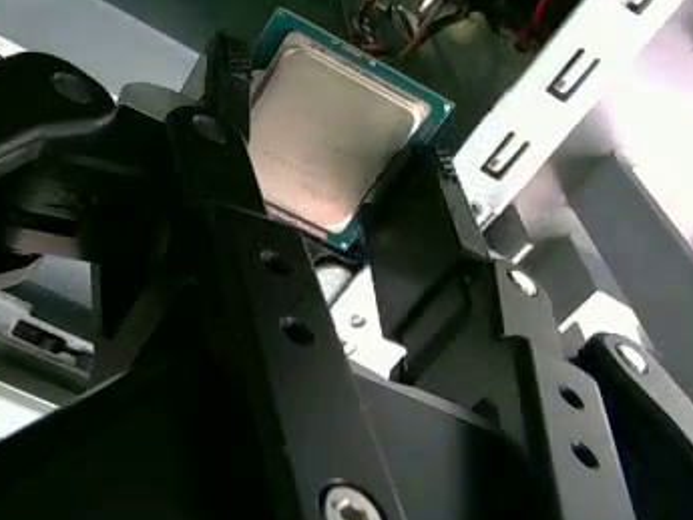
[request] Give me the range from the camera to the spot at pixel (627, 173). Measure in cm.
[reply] 36.1 cm
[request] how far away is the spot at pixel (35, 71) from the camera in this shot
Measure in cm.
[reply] 9.9 cm
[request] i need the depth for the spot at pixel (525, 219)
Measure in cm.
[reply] 38.7 cm
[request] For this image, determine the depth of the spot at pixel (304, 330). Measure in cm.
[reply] 8.2 cm
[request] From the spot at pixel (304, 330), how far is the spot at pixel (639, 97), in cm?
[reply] 31.2 cm
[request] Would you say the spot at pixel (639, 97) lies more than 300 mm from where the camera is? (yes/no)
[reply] yes
